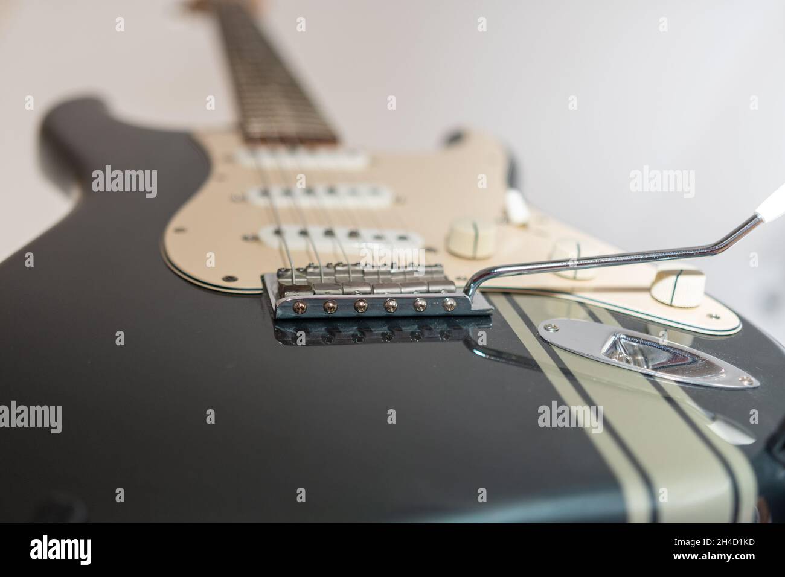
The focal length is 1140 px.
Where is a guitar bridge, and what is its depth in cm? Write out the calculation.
Position in the image: (368, 293)
Edges: (265, 288), (487, 300)
Size in the image = √((487 - 265)² + (300 - 288)²) = 222 px
Physical size ≈ 8.1 cm
Depth = focal length · physical size / size in the image = 1140 · 8.1 / 222 = 41.6 cm
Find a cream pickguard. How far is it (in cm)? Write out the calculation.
Position in the image: (406, 206)
Edges: (186, 203), (735, 316)
Size in the image = √((735 - 186)² + (316 - 203)²) = 561 px
Physical size ≈ 24.6 cm
Depth = focal length · physical size / size in the image = 1140 · 24.6 / 561 = 50.0 cm
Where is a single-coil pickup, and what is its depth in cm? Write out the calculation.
Position in the image: (348, 242)
Edges: (259, 232), (422, 250)
Size in the image = √((422 - 259)² + (250 - 232)²) = 164 px
Physical size ≈ 6.7 cm
Depth = focal length · physical size / size in the image = 1140 · 6.7 / 164 = 46.6 cm
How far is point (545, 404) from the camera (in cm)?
36.6
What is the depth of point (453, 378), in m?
0.376
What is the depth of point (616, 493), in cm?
33.7
